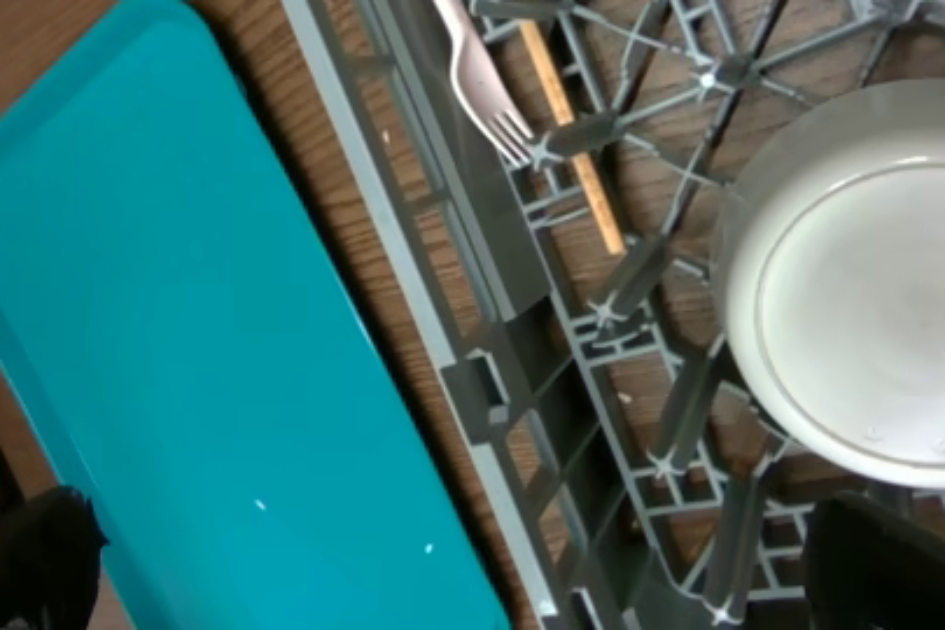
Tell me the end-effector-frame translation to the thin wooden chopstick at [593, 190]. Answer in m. The gripper should go 0.053m to the right, 0.027m down and 0.202m forward.
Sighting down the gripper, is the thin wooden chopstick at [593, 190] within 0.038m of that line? No.
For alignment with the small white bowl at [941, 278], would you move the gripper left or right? I'm going with right.
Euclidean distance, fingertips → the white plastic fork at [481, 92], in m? Around 0.233m, I'd say.
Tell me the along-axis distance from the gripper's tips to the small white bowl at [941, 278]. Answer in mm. The small white bowl at [941, 278]: 97mm.
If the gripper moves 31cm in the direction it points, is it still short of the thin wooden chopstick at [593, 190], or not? No.
